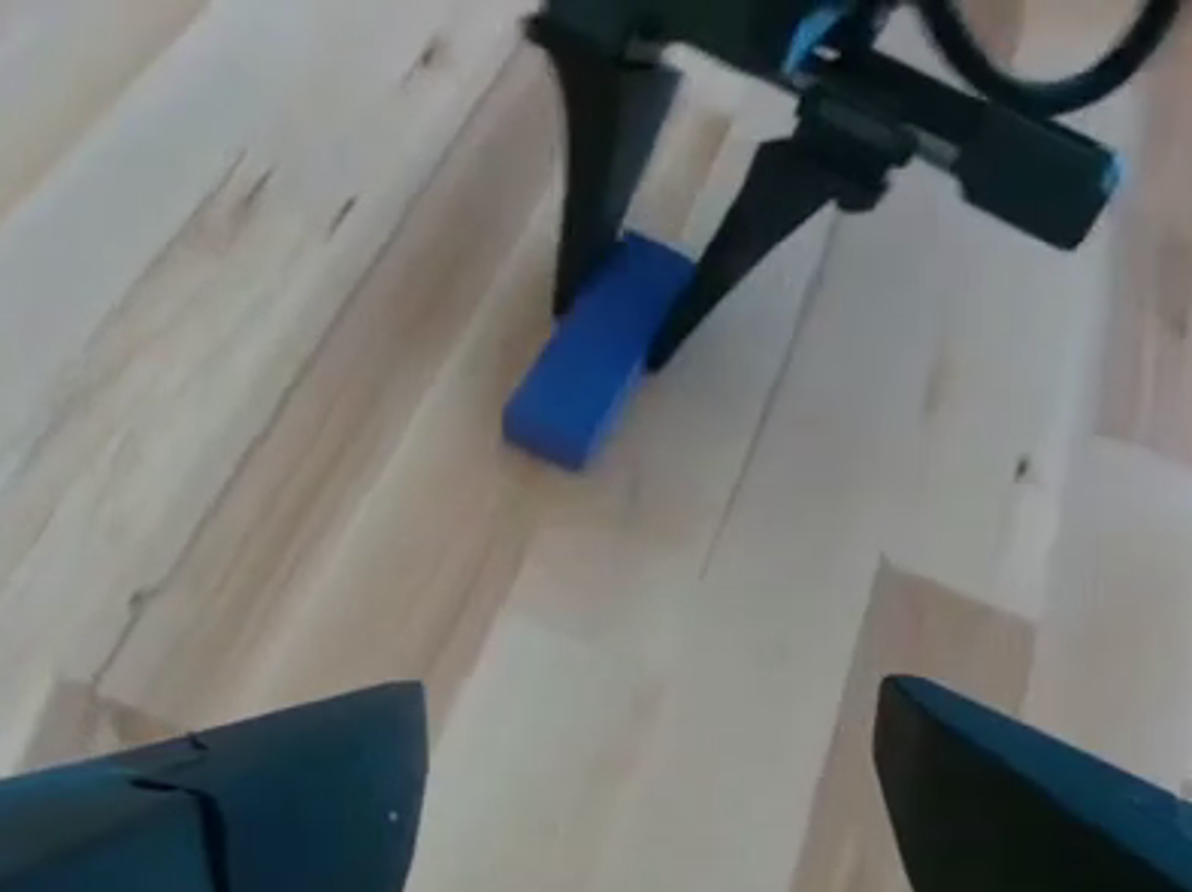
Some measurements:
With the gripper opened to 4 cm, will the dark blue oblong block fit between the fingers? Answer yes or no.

Yes.

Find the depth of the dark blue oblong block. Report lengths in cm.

26.0

